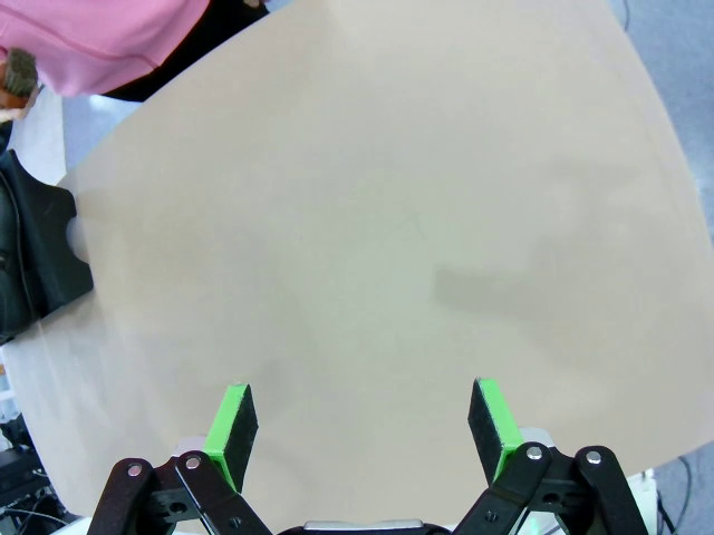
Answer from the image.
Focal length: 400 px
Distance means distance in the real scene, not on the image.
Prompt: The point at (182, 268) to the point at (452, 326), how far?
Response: 31.0 centimeters

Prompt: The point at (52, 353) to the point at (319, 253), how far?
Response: 55.8 centimeters

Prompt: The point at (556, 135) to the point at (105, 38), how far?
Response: 60.4 centimeters

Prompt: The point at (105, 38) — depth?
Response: 43.9 centimeters

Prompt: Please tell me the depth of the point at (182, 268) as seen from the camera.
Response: 44.7 centimeters

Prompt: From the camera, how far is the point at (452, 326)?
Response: 35.6 centimeters

